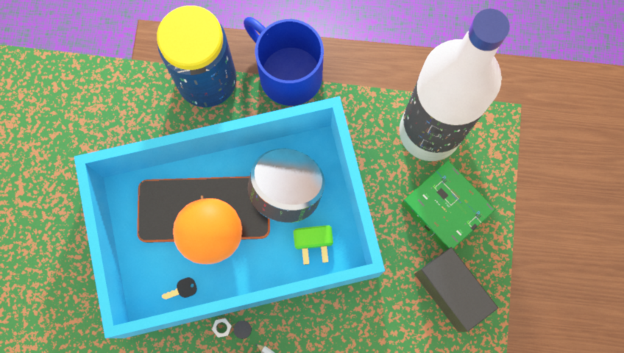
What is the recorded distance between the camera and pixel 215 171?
33.92 inches

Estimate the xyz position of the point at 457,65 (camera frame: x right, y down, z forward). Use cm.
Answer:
(13.0, -9.9, 64.6)

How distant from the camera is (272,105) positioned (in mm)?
883

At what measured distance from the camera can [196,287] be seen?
82.8cm

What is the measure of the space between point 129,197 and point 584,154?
54.8cm

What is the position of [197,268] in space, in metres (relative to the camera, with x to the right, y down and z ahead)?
(-0.133, 0.107, 0.836)

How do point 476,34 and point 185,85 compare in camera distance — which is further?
point 185,85

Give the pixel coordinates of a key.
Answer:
[182, 289]

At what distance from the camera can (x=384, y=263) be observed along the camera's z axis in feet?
2.759

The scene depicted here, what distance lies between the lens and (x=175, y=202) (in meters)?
0.845

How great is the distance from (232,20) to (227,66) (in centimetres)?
80.9

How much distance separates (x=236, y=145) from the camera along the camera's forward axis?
862mm

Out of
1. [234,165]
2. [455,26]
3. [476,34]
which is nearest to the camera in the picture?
[476,34]

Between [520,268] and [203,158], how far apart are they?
0.396 meters

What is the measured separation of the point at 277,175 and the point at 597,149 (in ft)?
1.284

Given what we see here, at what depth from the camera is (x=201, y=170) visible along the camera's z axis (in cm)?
86.2

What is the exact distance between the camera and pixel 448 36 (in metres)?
1.578

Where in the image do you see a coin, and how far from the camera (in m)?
[242, 329], 0.822 m

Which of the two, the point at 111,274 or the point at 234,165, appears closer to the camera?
the point at 111,274
